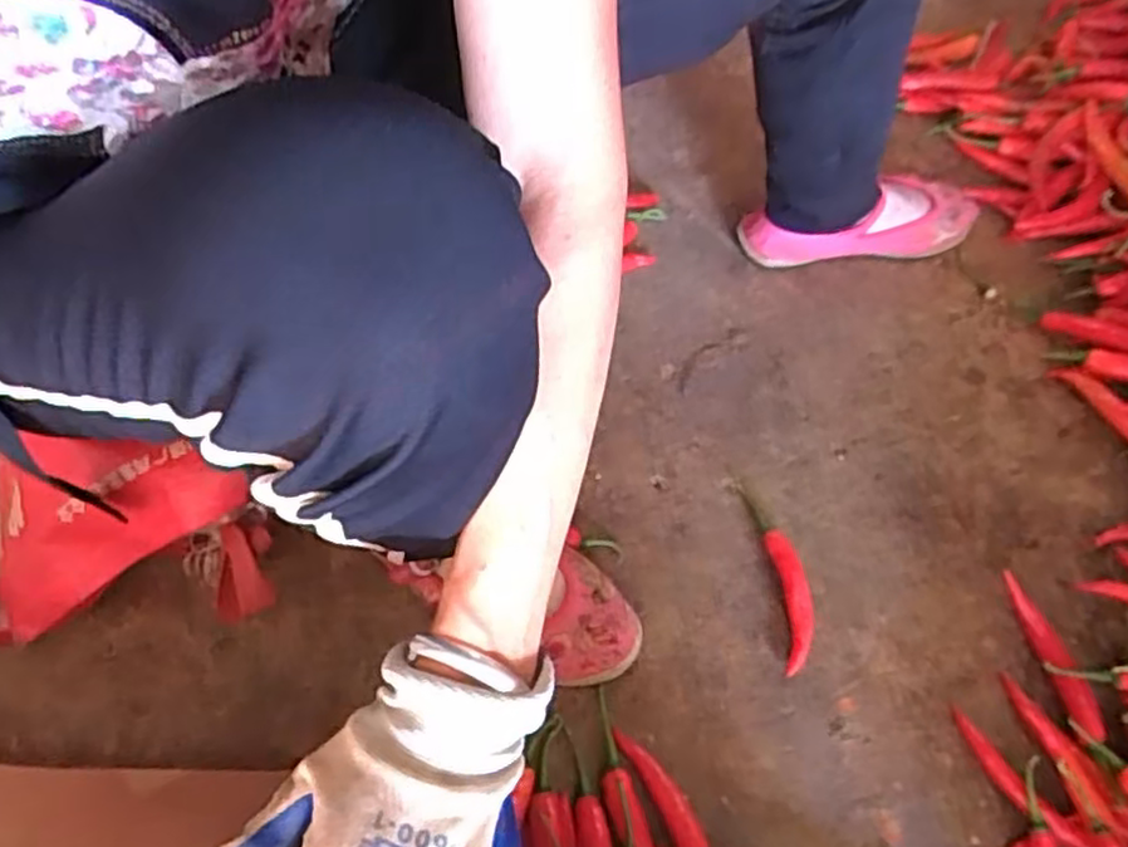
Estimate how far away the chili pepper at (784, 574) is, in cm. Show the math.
Edges: (742, 481), (796, 675)
Physical size ≈ 15.0 cm
Size in the image = √((796 - 742)² + (675 - 481)²) = 201 px
Focal length ≈ 810 px
Depth = focal length × physical size / size in the image = 810 × 15.0 / 201 = 60.4 cm
